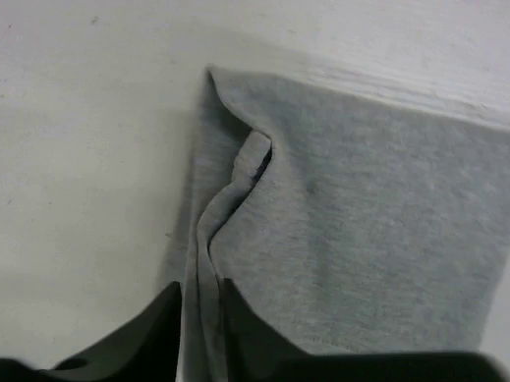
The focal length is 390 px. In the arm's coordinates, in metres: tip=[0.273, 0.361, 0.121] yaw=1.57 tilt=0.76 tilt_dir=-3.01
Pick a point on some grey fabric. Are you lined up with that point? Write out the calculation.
Grey fabric: pixel (362, 218)
Going straight down, the gripper lands at: (223, 255)
Gap right in the picture ≈ 0.080 m
Gap up in the picture ≈ 0.020 m
Picture right, in the arm's axes = (cos(yaw), sin(yaw)) = (cos(1.57), sin(1.57)) = (0.001, 1.000)
Picture up, in the arm's axes = (-sin(yaw), cos(yaw)) = (-1.000, 0.001)
Move = gap right * picture right + gap up * picture up = 0.080 * (0.001, 1.000) + 0.020 * (-1.000, 0.001) = (-0.020, 0.080) m
Goal = tip + move = (0.273, 0.361) + (-0.020, 0.080) = (0.253, 0.441) m
Length of the move = sqrt((-0.020)^2 + 0.080^2) = 0.082 m
Lined up (within 0.02 m)? 0.082 >= 0.02, so no
